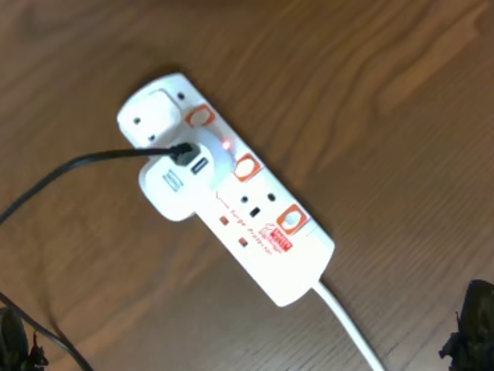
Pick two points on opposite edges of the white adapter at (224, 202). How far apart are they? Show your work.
Physical size ≈ 20.7 cm
Opposite edges: (130, 99), (306, 291)
Size in the image = √((306 − 130)² + (291 − 99)²) = 260 px
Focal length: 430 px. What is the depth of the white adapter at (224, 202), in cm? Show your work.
Depth = focal length × physical size ÷ size in the image = 430 × 20.7 ÷ 260 = 34.2 cm
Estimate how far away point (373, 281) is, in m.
0.348
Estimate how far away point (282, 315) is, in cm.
35.4
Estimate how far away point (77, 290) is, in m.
0.376
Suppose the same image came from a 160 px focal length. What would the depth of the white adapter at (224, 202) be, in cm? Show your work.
Depth = focal length × physical size ÷ size in the image = 160 × 20.7 ÷ 260 = 12.7 cm
